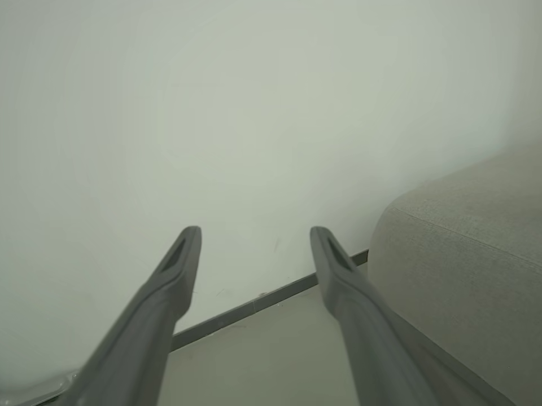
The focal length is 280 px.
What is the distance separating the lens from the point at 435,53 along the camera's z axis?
31.61 inches

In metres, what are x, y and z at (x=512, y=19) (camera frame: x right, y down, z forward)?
(0.783, -0.598, 0.879)

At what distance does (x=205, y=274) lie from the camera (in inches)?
28.26

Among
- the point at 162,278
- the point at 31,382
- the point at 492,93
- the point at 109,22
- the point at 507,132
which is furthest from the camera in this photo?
the point at 507,132

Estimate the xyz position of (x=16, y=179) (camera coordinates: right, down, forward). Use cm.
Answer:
(-49.5, -4.8, 49.9)

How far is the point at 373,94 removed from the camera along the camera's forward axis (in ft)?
2.513

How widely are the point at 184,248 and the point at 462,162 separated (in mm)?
1193

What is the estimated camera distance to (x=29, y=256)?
0.537 m

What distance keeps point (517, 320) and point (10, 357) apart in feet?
3.225

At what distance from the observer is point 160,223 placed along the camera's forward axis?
634mm

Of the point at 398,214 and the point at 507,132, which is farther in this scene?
the point at 507,132

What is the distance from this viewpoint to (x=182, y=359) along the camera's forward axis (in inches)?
27.67

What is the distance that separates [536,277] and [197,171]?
625 mm

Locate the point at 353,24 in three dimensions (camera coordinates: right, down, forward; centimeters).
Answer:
(20.1, -43.6, 67.9)

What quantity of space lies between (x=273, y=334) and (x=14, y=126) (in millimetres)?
749

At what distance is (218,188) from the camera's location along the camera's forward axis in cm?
67.0

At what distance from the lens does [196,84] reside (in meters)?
0.587

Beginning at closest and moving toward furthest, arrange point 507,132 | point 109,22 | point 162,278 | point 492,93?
1. point 162,278
2. point 109,22
3. point 492,93
4. point 507,132

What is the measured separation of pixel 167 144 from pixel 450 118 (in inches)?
35.13

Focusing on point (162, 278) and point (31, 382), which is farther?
point (31, 382)

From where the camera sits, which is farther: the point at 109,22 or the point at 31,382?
the point at 31,382

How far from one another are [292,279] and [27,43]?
0.827 metres

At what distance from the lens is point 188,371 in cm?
66.6
